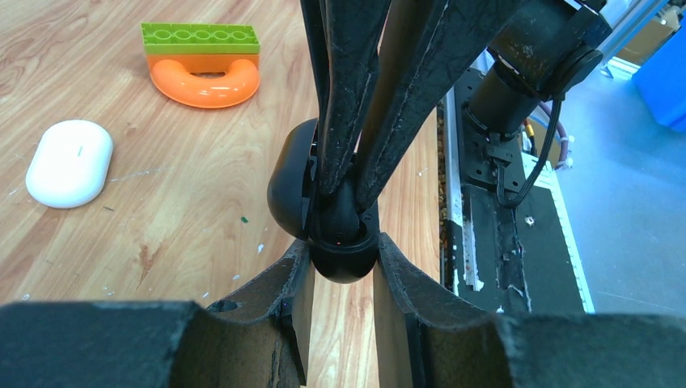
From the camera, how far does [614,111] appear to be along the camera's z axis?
519 mm

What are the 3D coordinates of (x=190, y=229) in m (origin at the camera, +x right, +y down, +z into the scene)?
(-0.109, 0.022, 0.239)

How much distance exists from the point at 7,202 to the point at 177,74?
14.9 cm

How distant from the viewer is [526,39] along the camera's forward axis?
11.62 inches

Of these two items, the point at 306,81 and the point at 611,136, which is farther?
the point at 611,136

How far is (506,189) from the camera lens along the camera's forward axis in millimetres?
339

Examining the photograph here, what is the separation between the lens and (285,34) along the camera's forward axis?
15.79 inches

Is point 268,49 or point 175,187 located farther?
point 268,49

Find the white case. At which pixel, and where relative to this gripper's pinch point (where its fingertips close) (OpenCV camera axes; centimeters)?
[69, 162], offset (-17.5, -4.0, 6.8)

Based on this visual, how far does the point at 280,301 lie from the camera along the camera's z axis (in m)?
0.077

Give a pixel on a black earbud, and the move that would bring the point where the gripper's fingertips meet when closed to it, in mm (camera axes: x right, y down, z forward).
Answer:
(290, 182), offset (-17, -22, -40)

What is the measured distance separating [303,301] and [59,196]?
0.675ft

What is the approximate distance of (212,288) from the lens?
221 mm

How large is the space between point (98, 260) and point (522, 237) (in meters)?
0.326

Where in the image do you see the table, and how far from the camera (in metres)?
[202,202], 0.253 metres

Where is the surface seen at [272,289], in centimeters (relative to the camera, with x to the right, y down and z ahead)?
(-1.9, 2.3, 8.5)

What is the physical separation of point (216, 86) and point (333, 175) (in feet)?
0.810

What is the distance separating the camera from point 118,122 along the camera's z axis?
27.2 centimetres

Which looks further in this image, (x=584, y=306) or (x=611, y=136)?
(x=611, y=136)

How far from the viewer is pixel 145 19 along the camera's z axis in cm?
35.1
